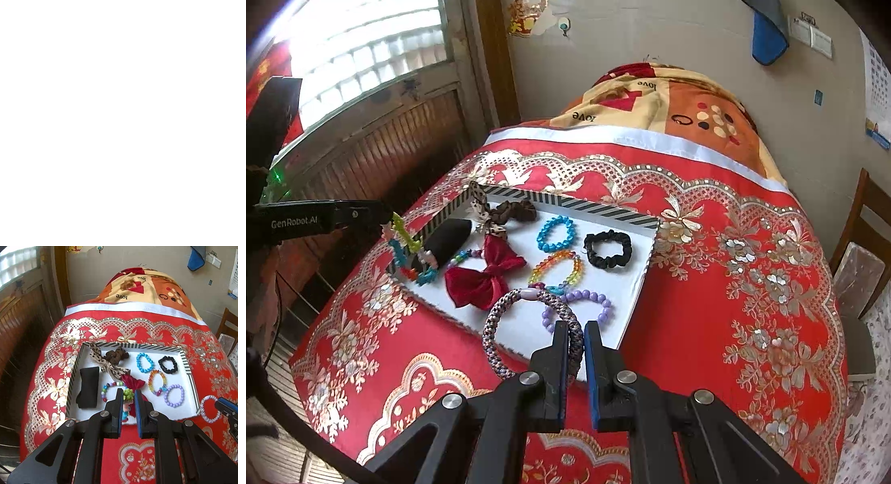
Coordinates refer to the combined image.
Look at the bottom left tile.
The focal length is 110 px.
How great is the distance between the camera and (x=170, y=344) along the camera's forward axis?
398 mm

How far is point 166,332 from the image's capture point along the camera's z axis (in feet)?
1.37

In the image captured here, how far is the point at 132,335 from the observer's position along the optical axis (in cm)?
40.6

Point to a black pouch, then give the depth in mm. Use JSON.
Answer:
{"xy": [88, 387], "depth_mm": 256}

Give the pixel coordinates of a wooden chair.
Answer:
[230, 326]

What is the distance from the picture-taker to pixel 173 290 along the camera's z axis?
0.49 meters

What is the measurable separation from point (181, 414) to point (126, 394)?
0.726ft

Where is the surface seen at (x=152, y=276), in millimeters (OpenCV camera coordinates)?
(193, -543, 512)

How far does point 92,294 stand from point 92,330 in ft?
1.51

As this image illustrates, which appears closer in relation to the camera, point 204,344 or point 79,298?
point 204,344

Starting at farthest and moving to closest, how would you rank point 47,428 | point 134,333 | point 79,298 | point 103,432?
1. point 79,298
2. point 134,333
3. point 47,428
4. point 103,432

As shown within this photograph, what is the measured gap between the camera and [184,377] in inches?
12.15

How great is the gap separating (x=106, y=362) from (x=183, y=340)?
335 mm

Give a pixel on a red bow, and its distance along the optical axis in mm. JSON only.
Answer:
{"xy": [133, 383], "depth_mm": 277}

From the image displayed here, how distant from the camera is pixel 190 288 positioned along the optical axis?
547mm

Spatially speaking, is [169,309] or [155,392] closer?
[155,392]

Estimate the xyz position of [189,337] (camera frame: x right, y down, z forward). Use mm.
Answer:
(306, -124, 419)

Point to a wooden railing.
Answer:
(11, 334)

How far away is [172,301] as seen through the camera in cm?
45.5

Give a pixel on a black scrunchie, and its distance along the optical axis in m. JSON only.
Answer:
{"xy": [168, 365], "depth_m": 0.339}

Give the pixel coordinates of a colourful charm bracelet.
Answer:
(128,401)

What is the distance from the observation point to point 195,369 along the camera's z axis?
1.107 ft

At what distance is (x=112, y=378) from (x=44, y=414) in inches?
8.68
